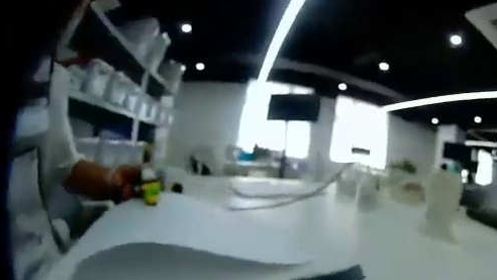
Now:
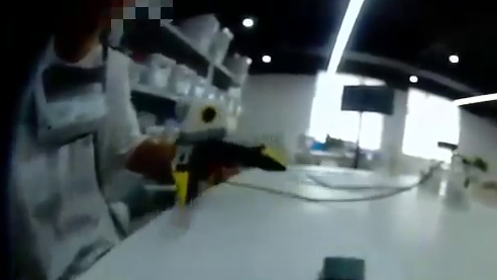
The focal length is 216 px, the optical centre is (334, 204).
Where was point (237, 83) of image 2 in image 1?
[170, 91]
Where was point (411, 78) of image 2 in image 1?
[340, 85]
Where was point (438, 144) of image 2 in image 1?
[352, 149]
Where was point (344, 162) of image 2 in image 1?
[270, 172]
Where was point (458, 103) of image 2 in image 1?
[387, 109]
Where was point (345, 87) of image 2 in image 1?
[273, 96]
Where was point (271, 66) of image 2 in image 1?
[203, 73]
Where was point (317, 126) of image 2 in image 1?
[245, 136]
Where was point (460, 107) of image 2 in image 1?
[389, 113]
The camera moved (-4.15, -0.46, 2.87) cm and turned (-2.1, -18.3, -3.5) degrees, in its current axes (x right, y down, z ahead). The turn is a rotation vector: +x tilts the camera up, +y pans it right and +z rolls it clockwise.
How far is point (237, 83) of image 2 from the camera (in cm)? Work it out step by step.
In image 1: (170, 91)
Lens distortion: too large to triangulate
Estimated depth ≈ 292.1 cm
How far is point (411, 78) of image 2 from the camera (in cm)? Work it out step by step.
In image 1: (340, 85)
Lens distortion: too large to triangulate
Estimated depth ≈ 413.8 cm
